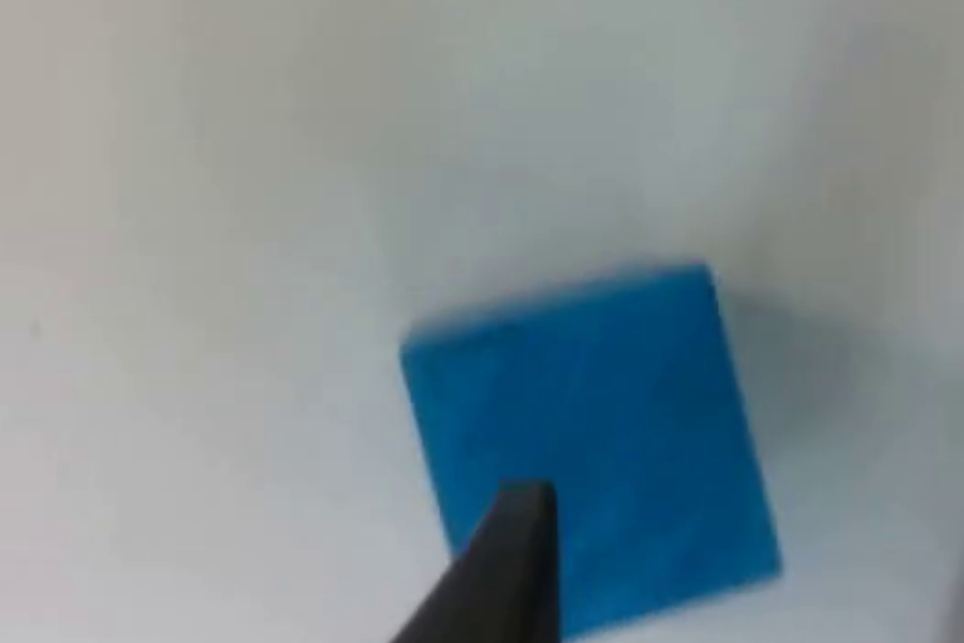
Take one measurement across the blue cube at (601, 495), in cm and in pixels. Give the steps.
Actual span ≈ 5.1 cm
Edge pixels: (549, 297), (634, 617)
Apparent span = √((634 − 549)² + (617 − 297)²) = 331 px
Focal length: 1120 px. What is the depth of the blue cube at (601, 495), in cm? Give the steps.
Distance from the camera = focal length × actual span / apparent span = 1120 × 5.1 / 331 = 17.3 cm
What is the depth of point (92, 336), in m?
0.206
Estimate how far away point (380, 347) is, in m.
0.213
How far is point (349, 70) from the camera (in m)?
0.213
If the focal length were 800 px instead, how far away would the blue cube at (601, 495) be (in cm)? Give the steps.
Distance from the camera = focal length × actual span / apparent span = 800 × 5.1 / 331 = 12.3 cm
